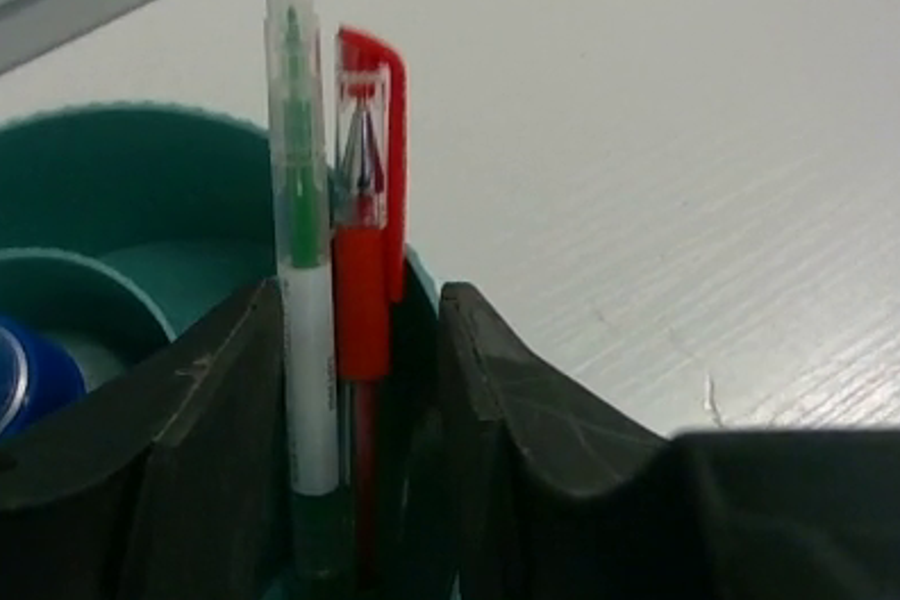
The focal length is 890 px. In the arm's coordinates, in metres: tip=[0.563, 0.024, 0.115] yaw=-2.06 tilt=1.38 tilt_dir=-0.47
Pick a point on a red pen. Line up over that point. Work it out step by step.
Red pen: pixel (371, 69)
Spot straight below the gripper: (365, 333)
Offset right in the image ≈ 0.003 m
Offset up in the image ≈ 0.038 m
Image right, in the arm's axes = (cos(yaw), sin(yaw)) = (cos(-2.06), sin(-2.06)) = (-0.470, -0.883)
Image up, in the arm's axes = (-sin(yaw), cos(yaw)) = (0.883, -0.470)
Move = offset right * image right + offset up * image up = 0.003 * (-0.470, -0.883) + 0.038 * (0.883, -0.470) = (0.032, -0.021) m
New position = tip + move = (0.563, 0.024) + (0.032, -0.021) = (0.595, 0.003) m
Length of the move = sqrt(0.032^2 + (-0.021)^2) = 0.038 m
Lined up to begin with (within 0.02 m)? 0.038 >= 0.02, so no
